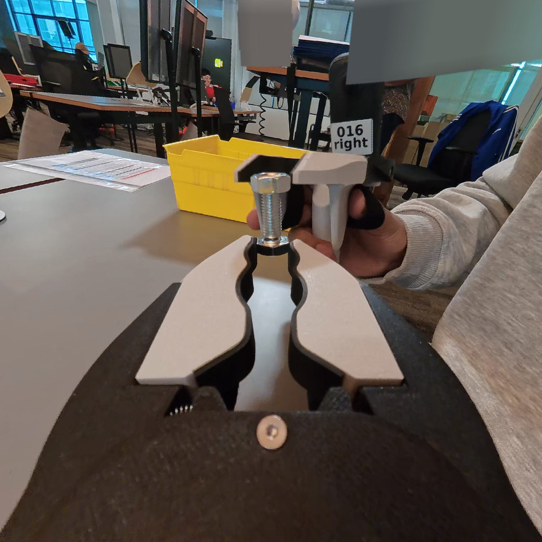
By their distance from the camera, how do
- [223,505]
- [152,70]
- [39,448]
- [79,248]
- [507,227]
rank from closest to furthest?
[223,505] → [39,448] → [507,227] → [79,248] → [152,70]

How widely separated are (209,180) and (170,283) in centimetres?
19.0

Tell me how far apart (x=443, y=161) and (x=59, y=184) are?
2.565 metres

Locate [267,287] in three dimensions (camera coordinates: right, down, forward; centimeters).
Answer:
(-0.4, 1.7, 29.3)

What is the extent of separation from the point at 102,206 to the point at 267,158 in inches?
15.08

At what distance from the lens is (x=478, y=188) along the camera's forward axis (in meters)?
0.285

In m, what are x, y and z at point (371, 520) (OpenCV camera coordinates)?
(0.016, 0.039, 0.041)

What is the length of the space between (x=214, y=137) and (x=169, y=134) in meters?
3.064

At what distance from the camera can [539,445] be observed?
15.8cm

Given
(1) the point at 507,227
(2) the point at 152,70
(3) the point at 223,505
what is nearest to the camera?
(3) the point at 223,505

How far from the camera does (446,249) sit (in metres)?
0.264

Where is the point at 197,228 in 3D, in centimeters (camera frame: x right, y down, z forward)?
(-11.3, -6.8, 39.3)

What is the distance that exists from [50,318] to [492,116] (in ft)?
8.672

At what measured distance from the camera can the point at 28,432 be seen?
0.155 meters

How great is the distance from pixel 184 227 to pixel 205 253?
84mm

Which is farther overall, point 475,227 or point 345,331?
point 475,227

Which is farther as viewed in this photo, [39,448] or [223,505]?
[39,448]

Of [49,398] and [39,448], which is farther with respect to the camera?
[49,398]

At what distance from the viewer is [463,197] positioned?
276mm

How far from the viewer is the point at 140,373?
0.067 metres

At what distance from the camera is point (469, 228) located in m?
0.256

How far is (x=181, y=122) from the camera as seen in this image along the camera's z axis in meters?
3.851

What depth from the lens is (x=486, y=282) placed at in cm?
22.3
